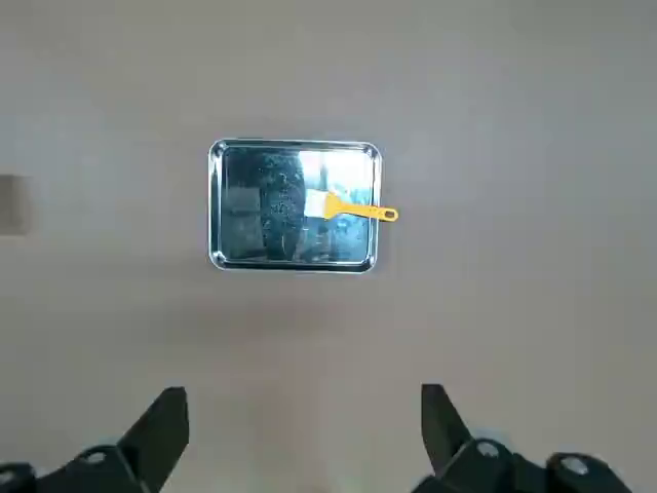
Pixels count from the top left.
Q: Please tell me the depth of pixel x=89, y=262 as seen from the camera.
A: 0.645 m
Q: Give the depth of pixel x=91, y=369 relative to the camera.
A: 0.668 m
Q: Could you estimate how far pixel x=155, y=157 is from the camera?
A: 0.624 m
